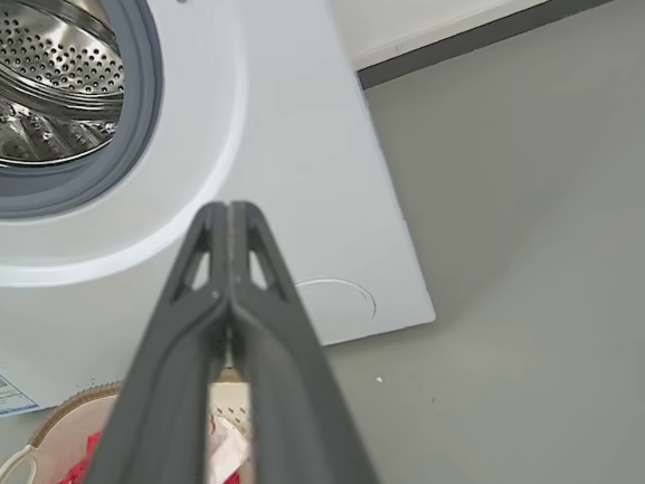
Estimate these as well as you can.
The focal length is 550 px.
The distance between the lens and the spot at <188, 76> is 44.4 cm.
The distance between the lens and the spot at <106, 86> is 82.6 cm.
The distance between the lens and the spot at <319, 236> is 55.6 cm.
The distance between the lens and the spot at <318, 263> is 58.3 cm.
The distance between the lens and the spot at <57, 140> is 75.9 cm.
The distance between the lens and the spot at <404, 353> is 68.8 cm.
Taking depth into account, the spot at <318, 263> and the spot at <319, 236> are 3.8 cm apart.
The distance between the lens and the spot at <304, 171> is 50.0 cm.
